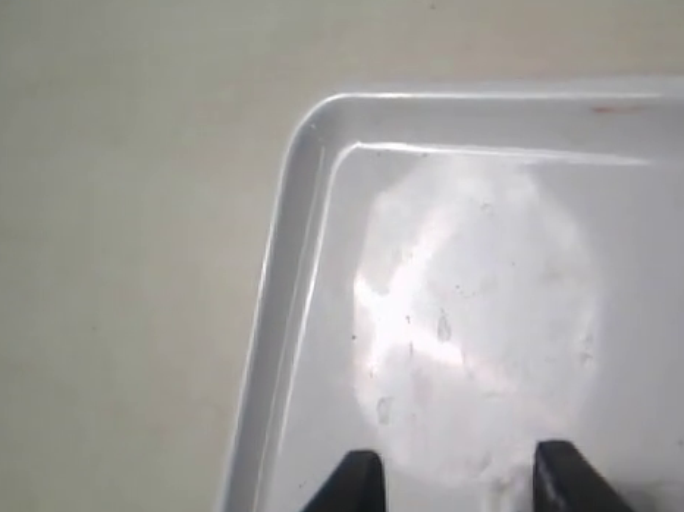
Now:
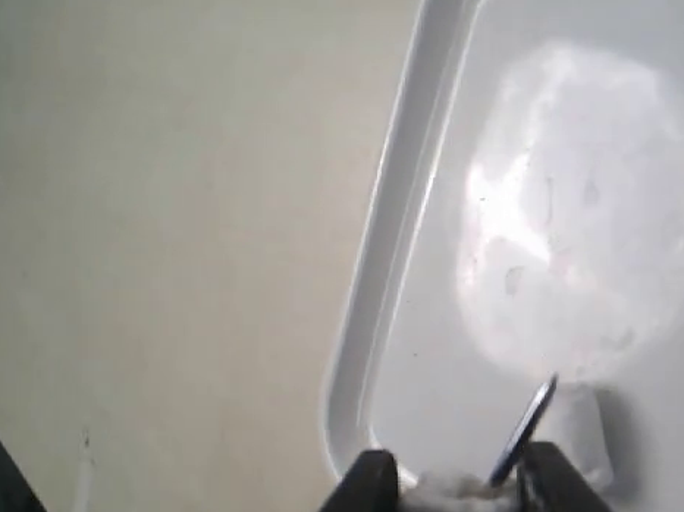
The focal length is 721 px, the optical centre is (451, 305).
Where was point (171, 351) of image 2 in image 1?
[54, 491]
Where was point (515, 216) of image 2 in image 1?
[390, 337]
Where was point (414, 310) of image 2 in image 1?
[300, 434]
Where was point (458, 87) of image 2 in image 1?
[331, 217]
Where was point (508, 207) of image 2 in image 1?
[383, 329]
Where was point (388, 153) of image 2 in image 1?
[267, 281]
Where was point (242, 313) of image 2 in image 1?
[129, 446]
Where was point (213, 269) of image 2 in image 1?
[98, 401]
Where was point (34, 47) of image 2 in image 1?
out of view
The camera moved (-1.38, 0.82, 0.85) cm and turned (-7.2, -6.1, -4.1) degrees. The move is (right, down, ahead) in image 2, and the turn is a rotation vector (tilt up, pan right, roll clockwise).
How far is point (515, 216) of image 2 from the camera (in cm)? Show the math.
Match in image 1: (390, 337)
Lens distortion: small
Without the rotation = (390, 337) rotated by (7.2, 6.1, 4.1) degrees = (468, 245)
Parallax in x = 468 - 515 = -47 px
Pixels from centre = 468 - 451 = 17 px
Depth = (focal length * move right - pixels from centre * move ahead) / parallax = (721 * (-1.38) - 17 * 0.85) / (-47) = (-994.98 - 14.45) / (-47) = -1009.43 / (-47) = 21.5 cm
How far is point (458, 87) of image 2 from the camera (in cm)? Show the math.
Match in image 1: (331, 217)
Lens distortion: small
Without the rotation = (331, 217) rotated by (7.2, 6.1, 4.1) degrees = (417, 119)
Parallax in x = 417 - 458 = -41 px
Pixels from centre = 417 - 451 = -34 px
Depth = (focal length * move right - pixels from centre * move ahead) / parallax = (721 * (-1.38) - (-34) * 0.85) / (-41) = (-994.98 - (-28.9)) / (-41) = -966.08 / (-41) = 23.6 cm
